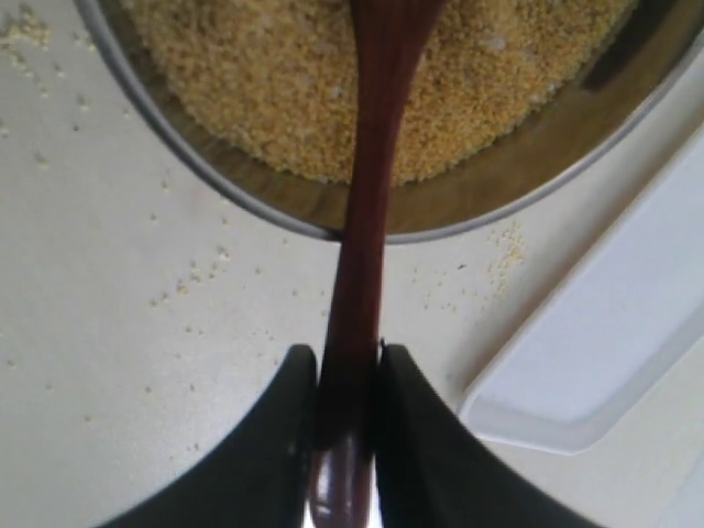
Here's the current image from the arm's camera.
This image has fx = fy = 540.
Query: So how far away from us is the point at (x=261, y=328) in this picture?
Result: roughly 20.6 cm
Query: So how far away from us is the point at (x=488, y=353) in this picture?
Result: roughly 28.9 cm
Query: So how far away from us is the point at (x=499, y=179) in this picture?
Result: roughly 13.1 cm
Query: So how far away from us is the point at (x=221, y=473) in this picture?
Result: roughly 7.0 cm
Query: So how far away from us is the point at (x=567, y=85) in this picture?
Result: roughly 13.4 cm
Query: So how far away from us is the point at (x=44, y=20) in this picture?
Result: roughly 12.3 cm
